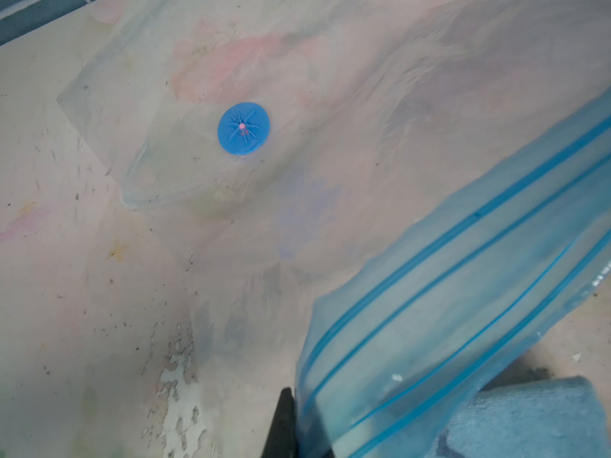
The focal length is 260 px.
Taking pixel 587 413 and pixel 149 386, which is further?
pixel 149 386

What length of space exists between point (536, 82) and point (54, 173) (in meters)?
0.479

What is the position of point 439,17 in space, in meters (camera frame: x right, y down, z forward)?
(0.128, -0.189, 0.265)

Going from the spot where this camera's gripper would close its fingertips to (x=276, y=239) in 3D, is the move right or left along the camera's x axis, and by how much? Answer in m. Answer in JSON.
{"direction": "left", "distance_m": 0.023}

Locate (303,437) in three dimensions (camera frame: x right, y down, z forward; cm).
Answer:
(0.0, 5.3, 6.6)

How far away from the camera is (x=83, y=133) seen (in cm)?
28.4

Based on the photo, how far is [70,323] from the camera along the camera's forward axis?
0.232 meters

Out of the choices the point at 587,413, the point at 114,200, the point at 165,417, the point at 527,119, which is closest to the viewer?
the point at 587,413

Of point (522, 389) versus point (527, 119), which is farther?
point (527, 119)

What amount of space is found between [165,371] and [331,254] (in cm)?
17.1

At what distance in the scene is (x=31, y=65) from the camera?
1.049ft

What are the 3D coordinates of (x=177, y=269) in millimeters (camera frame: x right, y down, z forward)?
(-119, 36, 233)

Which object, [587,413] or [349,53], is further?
[349,53]

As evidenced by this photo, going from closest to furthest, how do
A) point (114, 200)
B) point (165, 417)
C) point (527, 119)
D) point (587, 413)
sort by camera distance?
point (587, 413), point (165, 417), point (527, 119), point (114, 200)

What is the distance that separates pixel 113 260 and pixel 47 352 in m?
0.101

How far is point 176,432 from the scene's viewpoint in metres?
0.199

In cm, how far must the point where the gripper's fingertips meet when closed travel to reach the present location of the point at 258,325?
12.8

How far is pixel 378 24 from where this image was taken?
0.271 meters

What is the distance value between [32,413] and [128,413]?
98 millimetres

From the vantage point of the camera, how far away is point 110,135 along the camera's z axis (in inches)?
10.98

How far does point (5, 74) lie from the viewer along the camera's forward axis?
0.322 meters

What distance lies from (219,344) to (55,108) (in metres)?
0.325

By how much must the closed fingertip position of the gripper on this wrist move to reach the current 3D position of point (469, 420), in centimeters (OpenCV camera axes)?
(10.4, 5.4, 6.3)

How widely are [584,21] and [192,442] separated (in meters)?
0.472

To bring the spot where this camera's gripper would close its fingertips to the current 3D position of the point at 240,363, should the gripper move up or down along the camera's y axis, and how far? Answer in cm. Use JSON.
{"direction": "down", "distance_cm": 4.9}

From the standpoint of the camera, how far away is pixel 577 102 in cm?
22.8

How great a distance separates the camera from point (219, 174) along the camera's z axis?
9.90 inches
